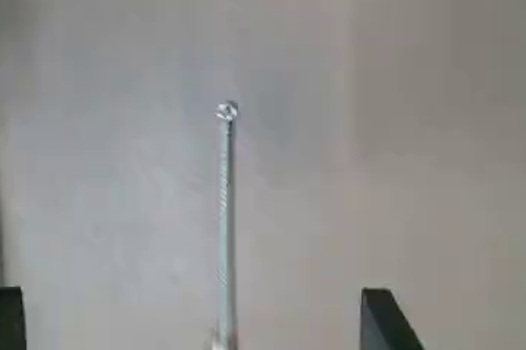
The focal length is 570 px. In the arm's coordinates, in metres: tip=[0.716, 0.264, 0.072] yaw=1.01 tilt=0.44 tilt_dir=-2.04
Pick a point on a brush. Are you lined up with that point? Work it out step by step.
Brush: at (224, 227)
Spot straight below the gripper: (285, 210)
Gap right in the image ≈ -0.026 m
Gap up in the image ≈ -0.012 m
Image right, in the arm's axes = (cos(yaw), sin(yaw)) = (cos(1.01), sin(1.01)) = (0.532, 0.847)
Image up, in the arm's axes = (-sin(yaw), cos(yaw)) = (-0.847, 0.532)
Move = gap right * image right + gap up * image up = -0.026 * (0.532, 0.847) + (-0.012) * (-0.847, 0.532) = (-0.004, -0.028) m
Target = tip + move = (0.716, 0.264) + (-0.004, -0.028) = (0.712, 0.236) m
Distance to move = sqrt((-0.004)^2 + (-0.028)^2) = 0.028 m
Lined up (within 0.02 m)? 0.028 >= 0.02, so no
